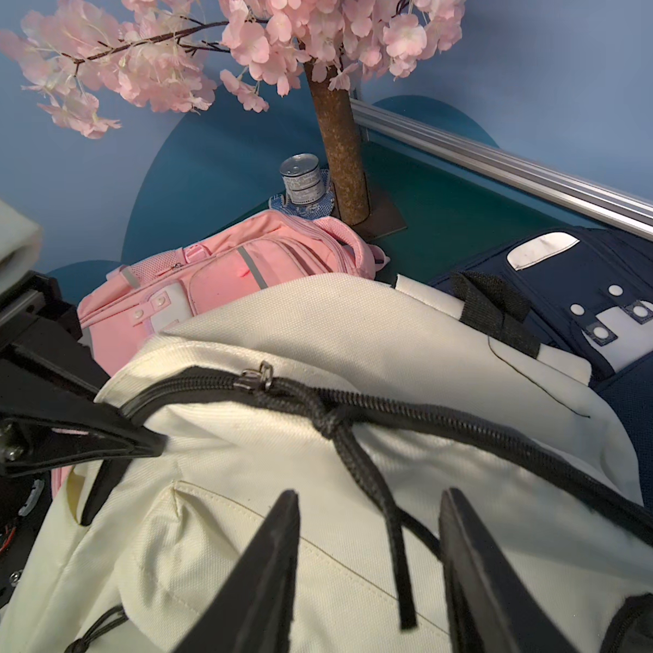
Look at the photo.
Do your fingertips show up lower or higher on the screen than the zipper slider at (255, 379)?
The fingertips are lower in the 2D image.

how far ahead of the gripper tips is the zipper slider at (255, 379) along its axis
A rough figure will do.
7 centimeters along the approach axis.

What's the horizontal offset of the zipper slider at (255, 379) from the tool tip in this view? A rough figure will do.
It's 5 centimeters to the left.

